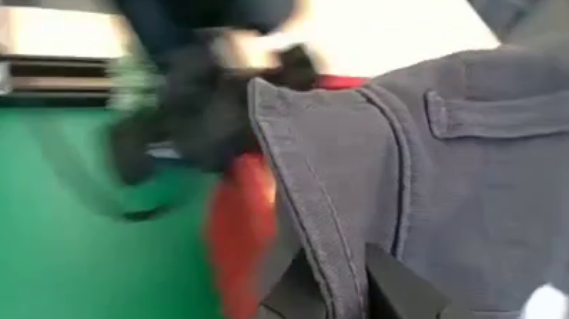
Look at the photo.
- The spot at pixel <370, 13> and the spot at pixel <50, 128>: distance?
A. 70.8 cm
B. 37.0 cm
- A.
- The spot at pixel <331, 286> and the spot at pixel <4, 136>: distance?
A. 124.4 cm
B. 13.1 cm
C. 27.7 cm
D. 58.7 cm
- D.
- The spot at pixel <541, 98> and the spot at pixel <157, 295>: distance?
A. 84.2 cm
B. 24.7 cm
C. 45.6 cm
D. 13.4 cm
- C.
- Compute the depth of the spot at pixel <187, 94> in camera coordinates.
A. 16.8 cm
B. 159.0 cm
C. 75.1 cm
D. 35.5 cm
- D.
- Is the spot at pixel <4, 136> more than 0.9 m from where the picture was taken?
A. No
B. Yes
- A.
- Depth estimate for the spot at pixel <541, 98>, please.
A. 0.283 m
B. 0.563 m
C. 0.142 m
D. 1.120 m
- C.
